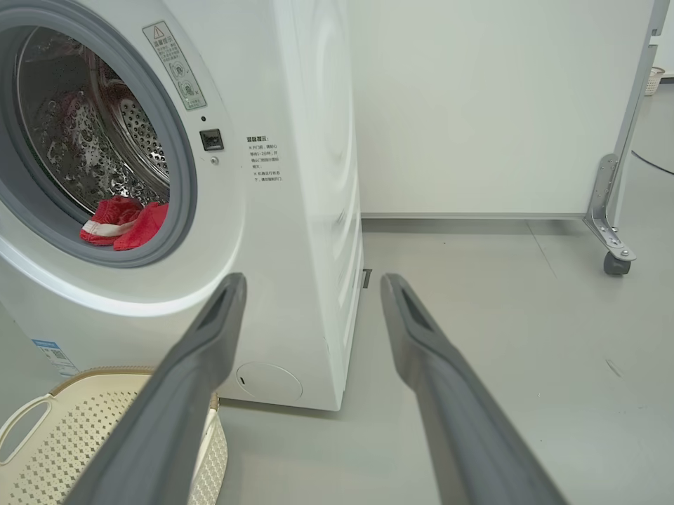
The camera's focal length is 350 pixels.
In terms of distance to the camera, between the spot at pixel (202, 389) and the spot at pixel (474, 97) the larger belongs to the spot at pixel (474, 97).
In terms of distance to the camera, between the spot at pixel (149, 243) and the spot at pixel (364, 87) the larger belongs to the spot at pixel (364, 87).
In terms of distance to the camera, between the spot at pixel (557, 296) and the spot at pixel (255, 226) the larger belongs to the spot at pixel (557, 296).
